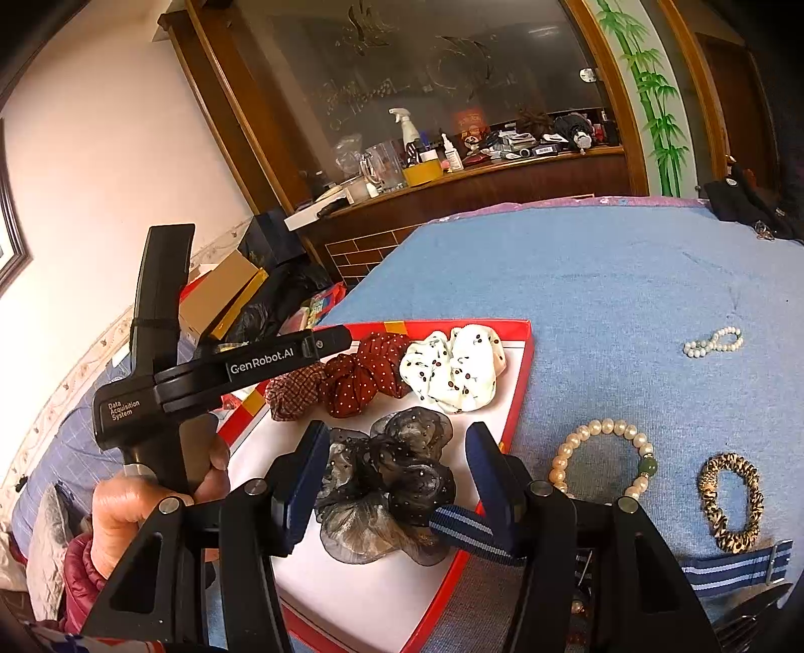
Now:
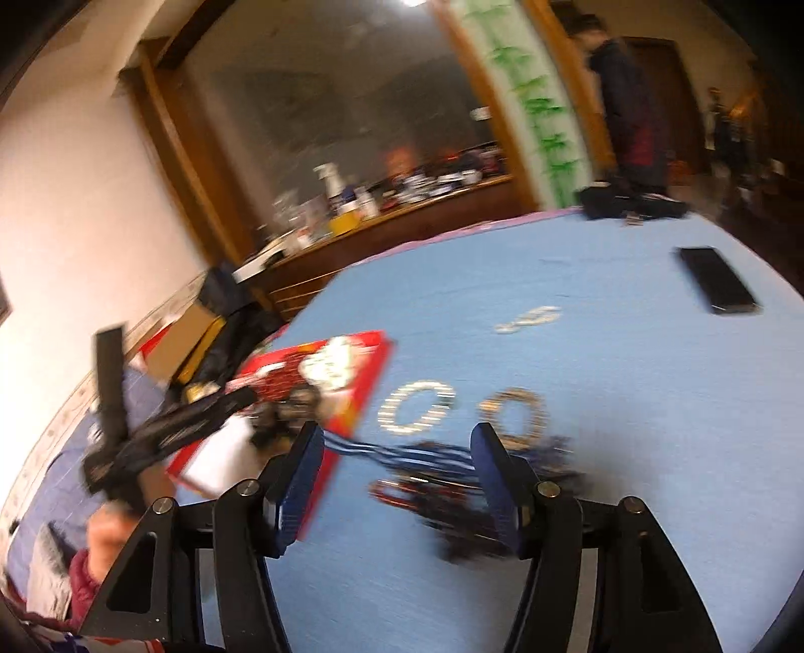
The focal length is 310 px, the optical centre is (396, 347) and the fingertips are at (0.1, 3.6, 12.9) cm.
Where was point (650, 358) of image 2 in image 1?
out of view
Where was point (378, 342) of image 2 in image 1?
[524, 338]
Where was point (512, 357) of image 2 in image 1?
[710, 399]
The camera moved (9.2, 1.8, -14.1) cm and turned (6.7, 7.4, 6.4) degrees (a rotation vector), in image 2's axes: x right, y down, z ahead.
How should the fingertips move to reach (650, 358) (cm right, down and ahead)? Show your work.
Match in image 1: out of view, so can't triangulate
Depth by eye ~ 20.6 cm
Right of the camera ~ 22.6 cm
Down from the camera ~ 1.0 cm
Offset = (right, down, depth) - fingertips = (22.6, 1.0, 20.6) - (0.1, 3.6, 12.9) = (22.5, -2.6, 7.7) cm
Would closing now pinch that exact spot? no
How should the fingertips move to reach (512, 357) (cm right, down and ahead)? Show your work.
Match in image 1: (710, 399)
Lens distortion: too large to triangulate
Depth by eye ~ 29.4 cm
Right of the camera ~ 11.6 cm
Down from the camera ~ 1.1 cm
Offset = (right, down, depth) - fingertips = (11.6, 1.1, 29.4) - (0.1, 3.6, 12.9) = (11.5, -2.5, 16.5) cm
Would closing now pinch that exact spot? no
